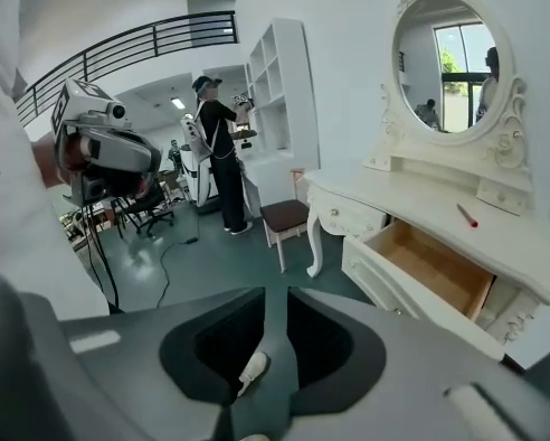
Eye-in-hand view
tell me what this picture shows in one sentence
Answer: a wide-angle gripper view of a room with a cream vanity table and oval mirror, an open drawer, a chair, and a person in a cap standing by some white shelves.
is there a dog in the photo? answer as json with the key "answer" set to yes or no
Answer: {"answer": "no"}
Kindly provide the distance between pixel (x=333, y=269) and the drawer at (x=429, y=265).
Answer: The straight-line distance between pixel (x=333, y=269) and the drawer at (x=429, y=265) is 97 cm.
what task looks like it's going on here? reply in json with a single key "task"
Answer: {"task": "using a gripper at a dressing table, possibly to put the red pen in the open drawer or to close the drawer"}
